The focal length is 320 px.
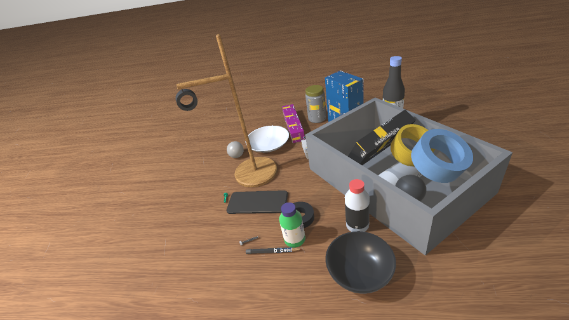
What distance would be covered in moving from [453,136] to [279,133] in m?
0.531

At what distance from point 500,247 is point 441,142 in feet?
0.796

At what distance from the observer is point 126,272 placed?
0.723 metres

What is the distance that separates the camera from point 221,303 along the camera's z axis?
24.69 inches

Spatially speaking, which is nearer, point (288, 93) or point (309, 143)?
point (309, 143)

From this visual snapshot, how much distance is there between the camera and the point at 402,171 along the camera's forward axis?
0.753 metres

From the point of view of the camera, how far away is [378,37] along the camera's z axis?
5.368 ft

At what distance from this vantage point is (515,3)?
1.721 metres

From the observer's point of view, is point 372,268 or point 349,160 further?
point 349,160

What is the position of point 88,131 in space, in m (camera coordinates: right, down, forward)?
(-0.817, -0.120, 1.314)

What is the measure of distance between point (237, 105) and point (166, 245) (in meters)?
0.383

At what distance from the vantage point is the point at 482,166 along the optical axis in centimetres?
72.2

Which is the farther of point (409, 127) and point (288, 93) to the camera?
point (288, 93)

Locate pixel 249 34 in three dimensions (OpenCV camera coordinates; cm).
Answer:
(-22.8, -81.2, 204.0)

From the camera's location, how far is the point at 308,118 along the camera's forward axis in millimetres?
1102

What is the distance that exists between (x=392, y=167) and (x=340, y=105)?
0.997 feet

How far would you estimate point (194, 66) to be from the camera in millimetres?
1723
